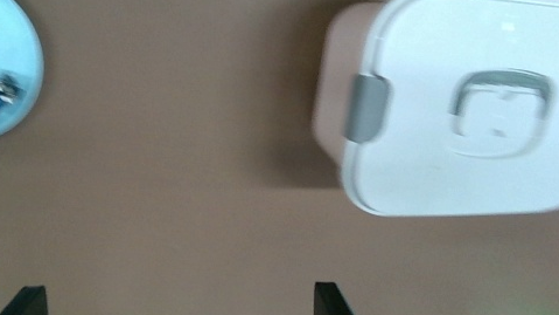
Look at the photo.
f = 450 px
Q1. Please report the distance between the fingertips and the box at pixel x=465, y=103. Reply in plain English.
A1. That's about 39.7 centimeters.

